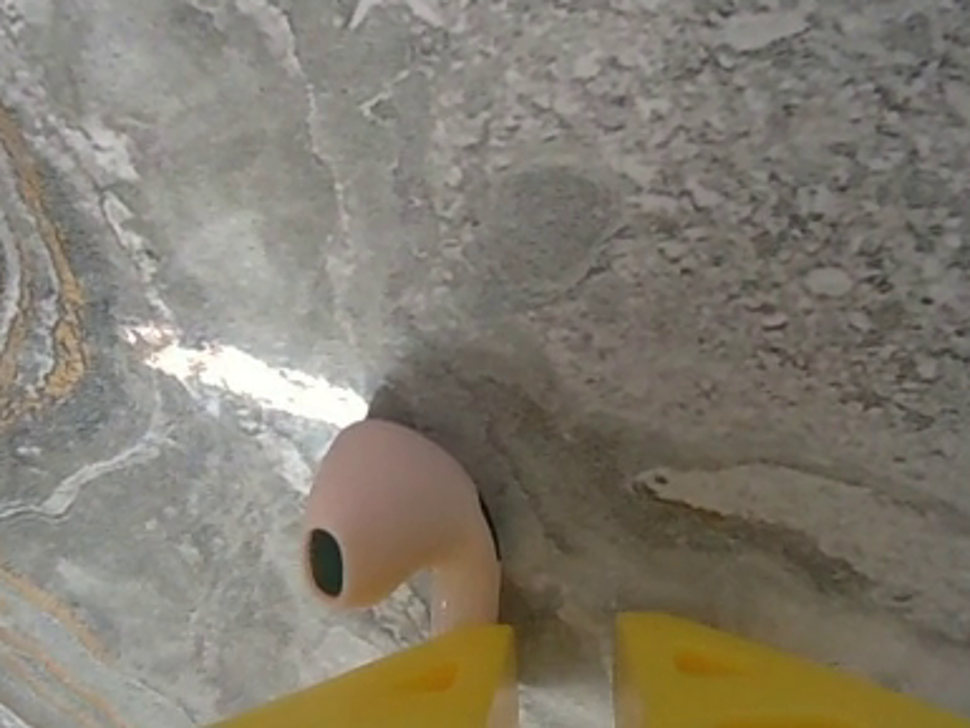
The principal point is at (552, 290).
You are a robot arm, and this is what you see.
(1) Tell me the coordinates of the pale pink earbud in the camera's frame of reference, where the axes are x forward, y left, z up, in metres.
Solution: (0.083, 0.013, -0.018)
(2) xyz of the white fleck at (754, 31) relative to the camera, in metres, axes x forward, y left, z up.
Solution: (0.074, -0.015, 0.019)
